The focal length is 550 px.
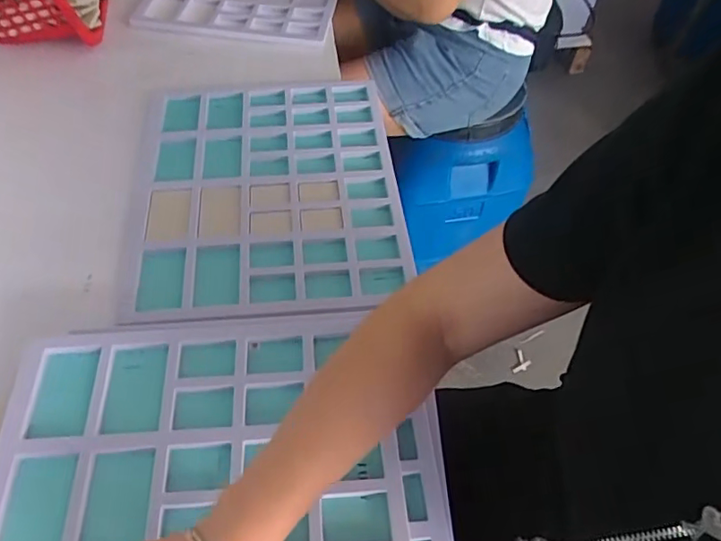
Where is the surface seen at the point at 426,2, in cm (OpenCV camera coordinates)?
(9.9, -40.2, 83.1)

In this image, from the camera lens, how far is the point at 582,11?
1.789 m

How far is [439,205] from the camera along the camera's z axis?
1.241 meters

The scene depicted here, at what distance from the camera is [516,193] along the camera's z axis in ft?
4.213

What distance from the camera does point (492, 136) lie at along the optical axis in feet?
3.778

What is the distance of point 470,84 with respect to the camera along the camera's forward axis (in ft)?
3.310

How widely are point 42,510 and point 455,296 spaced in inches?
14.84

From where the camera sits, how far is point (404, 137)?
3.563 feet

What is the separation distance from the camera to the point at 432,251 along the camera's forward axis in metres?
1.323

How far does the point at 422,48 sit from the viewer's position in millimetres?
992

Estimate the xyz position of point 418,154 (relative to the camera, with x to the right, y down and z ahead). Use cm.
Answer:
(11.7, -23.5, 112.4)

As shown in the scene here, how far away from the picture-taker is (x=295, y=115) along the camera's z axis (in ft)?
2.686

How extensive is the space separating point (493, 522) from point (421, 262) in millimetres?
883

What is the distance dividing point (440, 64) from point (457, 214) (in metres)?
0.379

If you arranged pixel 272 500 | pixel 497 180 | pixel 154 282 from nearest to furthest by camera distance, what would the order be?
pixel 272 500
pixel 154 282
pixel 497 180

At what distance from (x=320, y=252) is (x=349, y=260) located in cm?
3.8

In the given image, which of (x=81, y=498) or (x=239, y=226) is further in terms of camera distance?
(x=239, y=226)

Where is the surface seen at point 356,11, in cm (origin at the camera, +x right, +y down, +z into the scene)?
(-0.7, -49.5, 105.4)

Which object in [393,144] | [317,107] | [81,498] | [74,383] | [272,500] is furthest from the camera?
[393,144]

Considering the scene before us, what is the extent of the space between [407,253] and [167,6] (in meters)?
0.681

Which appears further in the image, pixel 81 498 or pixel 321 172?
pixel 321 172

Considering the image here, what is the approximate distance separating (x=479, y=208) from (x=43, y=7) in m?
0.920

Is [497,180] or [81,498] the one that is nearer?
[81,498]
